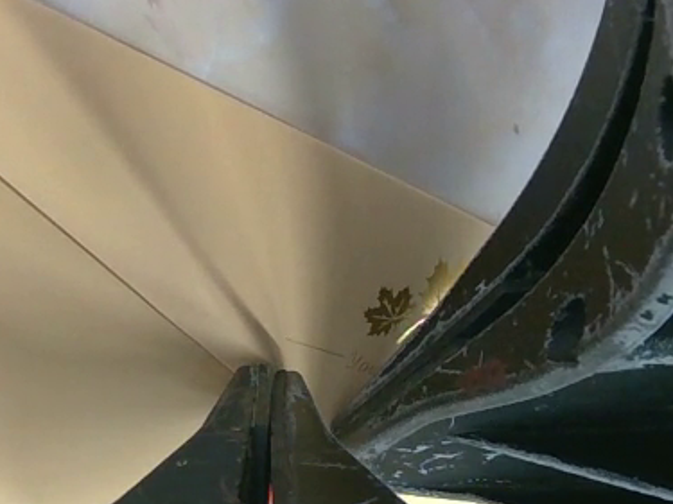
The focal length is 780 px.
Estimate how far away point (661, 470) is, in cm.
11.6
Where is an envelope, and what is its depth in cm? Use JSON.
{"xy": [92, 237], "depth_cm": 12.9}
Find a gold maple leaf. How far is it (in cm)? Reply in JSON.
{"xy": [383, 316], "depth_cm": 16.0}
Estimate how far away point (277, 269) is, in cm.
14.6
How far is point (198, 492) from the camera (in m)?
0.086
